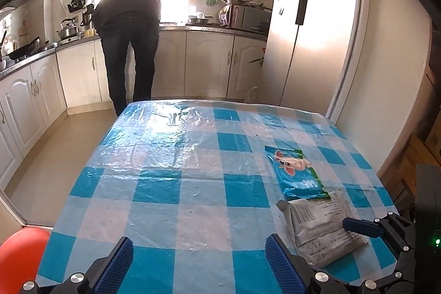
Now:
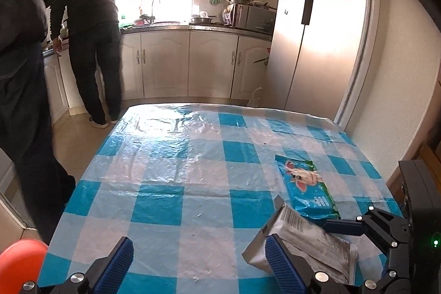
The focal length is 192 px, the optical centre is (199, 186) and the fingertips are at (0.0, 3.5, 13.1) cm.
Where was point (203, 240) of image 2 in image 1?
[199, 216]
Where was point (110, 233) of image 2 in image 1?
[114, 211]
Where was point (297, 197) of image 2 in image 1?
[286, 180]
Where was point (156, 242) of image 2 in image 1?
[156, 218]
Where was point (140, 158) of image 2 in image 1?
[140, 148]
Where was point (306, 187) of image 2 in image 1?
[295, 171]
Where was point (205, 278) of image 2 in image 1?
[202, 250]
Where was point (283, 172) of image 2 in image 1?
[272, 160]
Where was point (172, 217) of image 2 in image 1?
[171, 196]
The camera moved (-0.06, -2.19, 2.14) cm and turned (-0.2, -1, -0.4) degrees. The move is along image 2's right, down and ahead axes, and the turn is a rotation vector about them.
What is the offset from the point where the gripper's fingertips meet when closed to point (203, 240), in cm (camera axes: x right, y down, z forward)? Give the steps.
In image 1: (199, 216)
Lens distortion: small
Corrected for the turn = (199, 216) rotated by (0.2, 1, 0.4) degrees = (202, 215)
Shift in y = 215 − 240 = -25 px
Pixels from centre = 215 − 186 = 29 px
Depth = (focal length × move down − pixels from centre × move ahead) ÷ shift = (192 × (-2.19) − 29 × 2.14) ÷ (-25) = (-420.48 − 62.06) ÷ (-25) = -482.54 ÷ (-25) = 19.3 cm
Right of the camera = (x − centre x) × depth ÷ focal length = (203 − 199) × 19.3 ÷ 192 = 0.4 cm
Down from the camera = (y − centre y) × depth ÷ focal length = (240 − 186) × 19.3 ÷ 192 = 5.4 cm
Offset = (right, down, depth) − fingertips = (0.4, 5.4, 19.3) − (0.0, 3.5, 13.1) = (0.4, 1.9, 6.2) cm
Would the fingertips close on that exact spot? no
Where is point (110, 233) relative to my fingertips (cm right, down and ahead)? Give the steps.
In image 1: (114, 211)
Lens distortion: too large to triangulate
Depth ≈ 18.3 cm
Right of the camera ≈ -9.4 cm
Down from the camera ≈ 4.9 cm
Offset = (right, down, depth) − fingertips = (-9.4, 4.9, 18.3) − (0.0, 3.5, 13.1) = (-9.4, 1.4, 5.2) cm
Would the fingertips close on that exact spot? no
